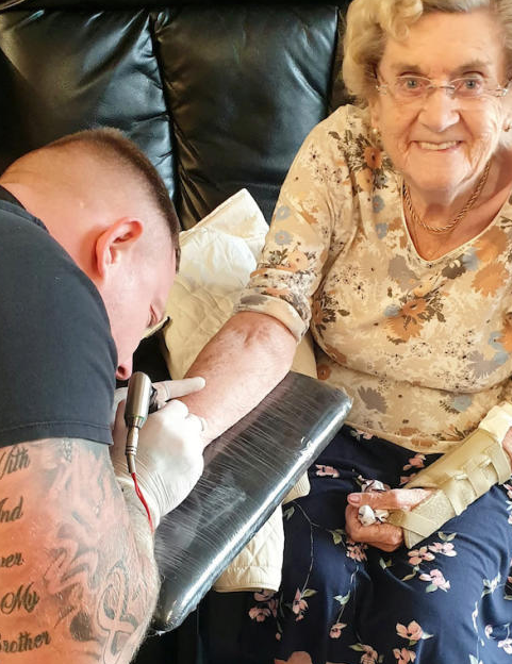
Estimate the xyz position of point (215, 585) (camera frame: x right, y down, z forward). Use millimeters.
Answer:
(-54, 339, 1273)

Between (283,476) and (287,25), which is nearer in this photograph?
(283,476)

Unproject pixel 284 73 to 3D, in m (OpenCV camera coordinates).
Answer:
(0.06, -0.49, 1.96)

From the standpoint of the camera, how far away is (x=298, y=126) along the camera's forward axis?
1.98 m

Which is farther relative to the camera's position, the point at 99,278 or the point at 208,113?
the point at 208,113

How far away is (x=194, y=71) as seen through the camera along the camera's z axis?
6.37 feet

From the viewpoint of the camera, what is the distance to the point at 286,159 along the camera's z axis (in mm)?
1984

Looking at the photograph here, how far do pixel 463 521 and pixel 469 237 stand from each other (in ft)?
1.34

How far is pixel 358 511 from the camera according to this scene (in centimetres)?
134

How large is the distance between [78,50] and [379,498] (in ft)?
3.44

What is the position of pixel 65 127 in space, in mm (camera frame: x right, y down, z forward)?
(-358, -380, 1885)

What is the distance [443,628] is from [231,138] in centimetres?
109

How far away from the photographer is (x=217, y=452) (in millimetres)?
1103

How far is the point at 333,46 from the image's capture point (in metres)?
1.99

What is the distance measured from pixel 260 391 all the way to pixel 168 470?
10.5 inches

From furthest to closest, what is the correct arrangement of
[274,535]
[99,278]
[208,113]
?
[208,113] → [274,535] → [99,278]

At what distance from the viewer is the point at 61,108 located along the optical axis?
1.88 metres

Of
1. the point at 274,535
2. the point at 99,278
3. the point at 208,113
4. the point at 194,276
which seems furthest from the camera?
the point at 208,113

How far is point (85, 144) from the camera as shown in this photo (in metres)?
1.08

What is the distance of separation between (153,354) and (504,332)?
21.1 inches

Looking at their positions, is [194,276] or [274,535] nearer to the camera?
[274,535]

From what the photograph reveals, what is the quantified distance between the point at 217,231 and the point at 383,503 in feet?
1.85

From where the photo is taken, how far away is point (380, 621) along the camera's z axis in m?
1.27
